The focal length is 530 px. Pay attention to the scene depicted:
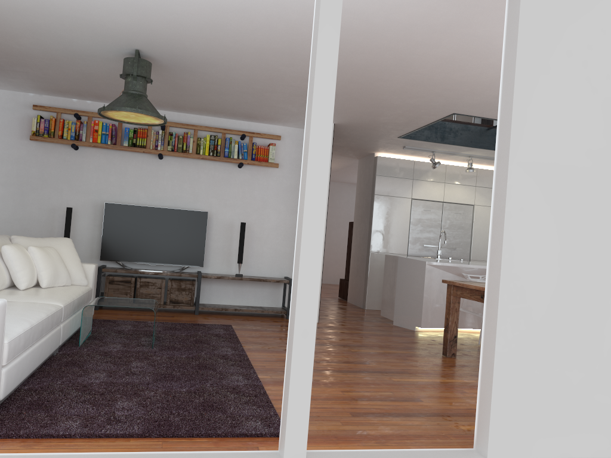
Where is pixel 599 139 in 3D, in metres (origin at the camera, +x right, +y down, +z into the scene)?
(1.29, -0.39, 2.31)

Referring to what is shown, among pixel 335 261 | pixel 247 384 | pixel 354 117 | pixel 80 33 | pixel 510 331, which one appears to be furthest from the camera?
pixel 335 261

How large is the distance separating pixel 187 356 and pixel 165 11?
2.56 meters

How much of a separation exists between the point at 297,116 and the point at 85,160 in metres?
2.66

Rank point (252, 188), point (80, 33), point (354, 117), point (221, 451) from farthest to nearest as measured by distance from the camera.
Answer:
point (252, 188), point (354, 117), point (80, 33), point (221, 451)

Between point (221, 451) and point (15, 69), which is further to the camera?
point (15, 69)

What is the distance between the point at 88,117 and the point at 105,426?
186 inches

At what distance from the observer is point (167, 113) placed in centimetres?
672

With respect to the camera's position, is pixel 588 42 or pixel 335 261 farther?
pixel 335 261

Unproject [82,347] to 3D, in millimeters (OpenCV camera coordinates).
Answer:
(-1772, 939, 4197)

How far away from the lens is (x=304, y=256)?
79.2 inches

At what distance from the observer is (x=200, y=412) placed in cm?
290

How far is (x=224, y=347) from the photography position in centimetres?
462

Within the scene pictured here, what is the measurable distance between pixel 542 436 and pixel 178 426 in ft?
5.57

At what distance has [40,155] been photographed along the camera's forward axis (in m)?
6.39

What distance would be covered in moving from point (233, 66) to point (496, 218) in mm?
3193

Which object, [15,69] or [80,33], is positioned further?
[15,69]

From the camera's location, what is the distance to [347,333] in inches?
236

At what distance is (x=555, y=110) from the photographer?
2.26m

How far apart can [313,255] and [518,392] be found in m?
1.06

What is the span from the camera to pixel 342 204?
13.1 meters

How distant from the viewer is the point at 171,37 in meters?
4.13

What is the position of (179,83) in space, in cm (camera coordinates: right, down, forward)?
(-129, -149, 540)
